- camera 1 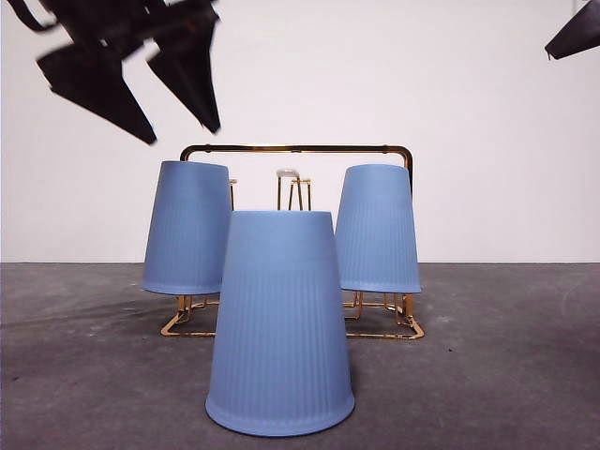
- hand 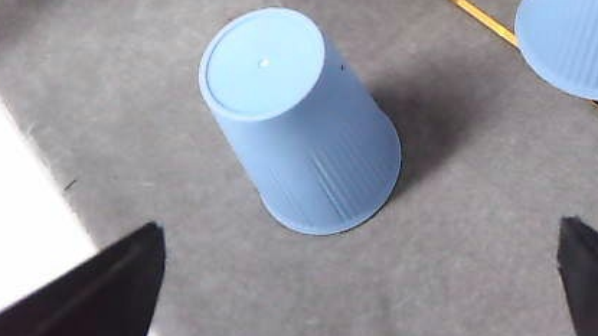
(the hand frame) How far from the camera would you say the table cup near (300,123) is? 0.263 metres
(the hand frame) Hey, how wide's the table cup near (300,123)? 0.065 metres
